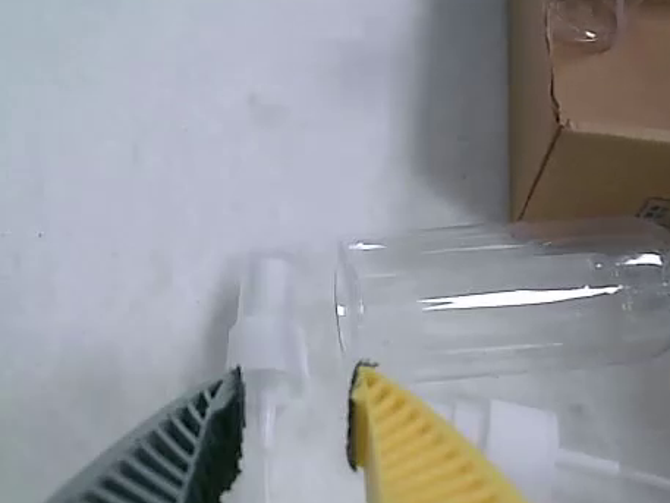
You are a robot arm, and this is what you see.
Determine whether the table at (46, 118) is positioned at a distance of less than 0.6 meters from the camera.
yes

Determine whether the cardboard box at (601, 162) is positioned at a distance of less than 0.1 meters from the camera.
no

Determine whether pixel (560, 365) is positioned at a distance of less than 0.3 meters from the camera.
yes

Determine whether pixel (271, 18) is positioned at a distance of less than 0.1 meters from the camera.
no

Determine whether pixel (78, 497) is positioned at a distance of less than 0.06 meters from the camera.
no

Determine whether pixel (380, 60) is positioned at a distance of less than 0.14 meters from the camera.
no

